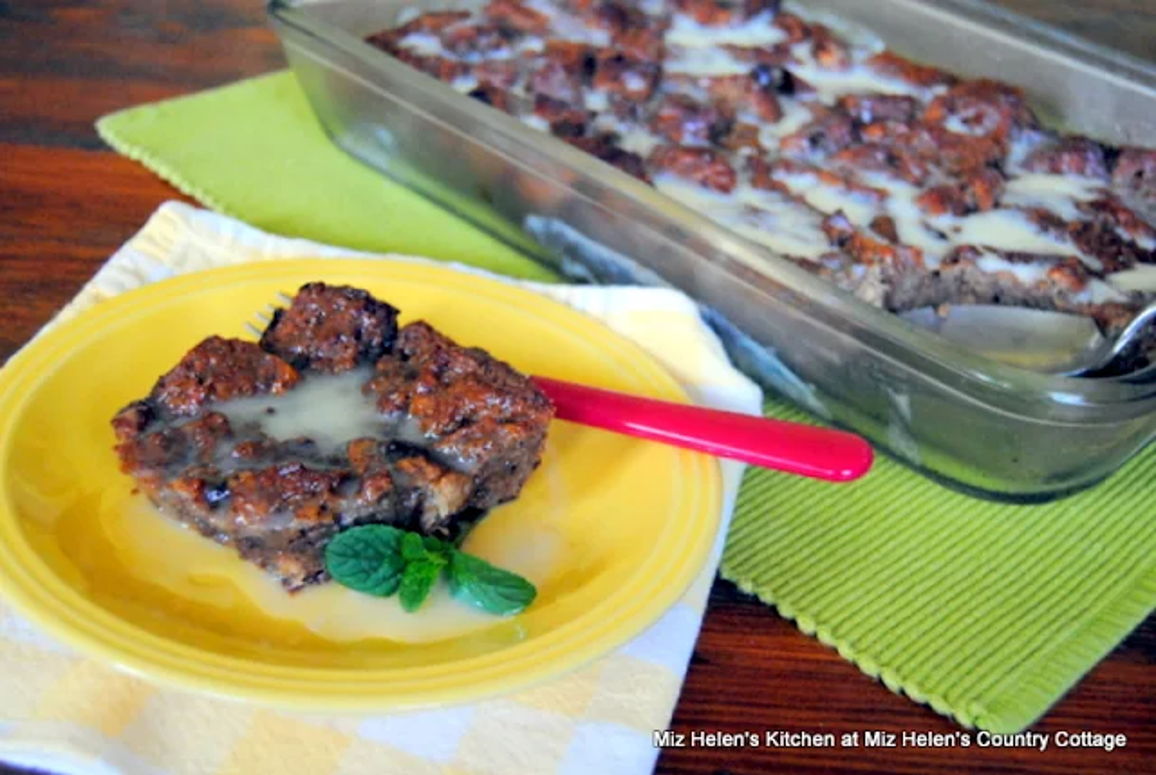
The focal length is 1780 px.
the mint sprig overall length (inches): 1.9
the green mint leaf @ (488, 586) observed depth (inches): 15.7
the mint sprig depth (inches): 15.8
the green mint leaf @ (488, 586)–the mint sprig @ (421, 569) distance (inches): 0.6
